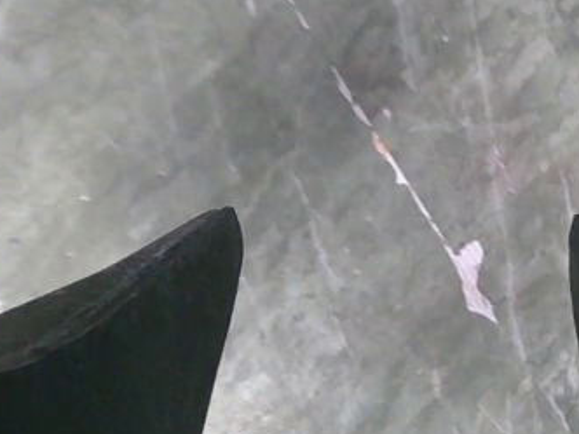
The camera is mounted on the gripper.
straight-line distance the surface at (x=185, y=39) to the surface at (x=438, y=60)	9.1 centimetres
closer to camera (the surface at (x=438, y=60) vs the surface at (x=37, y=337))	the surface at (x=37, y=337)
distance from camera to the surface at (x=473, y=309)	28.8 centimetres
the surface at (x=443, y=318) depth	28.6 centimetres
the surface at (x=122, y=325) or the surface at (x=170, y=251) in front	the surface at (x=122, y=325)
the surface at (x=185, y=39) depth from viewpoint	26.2 centimetres
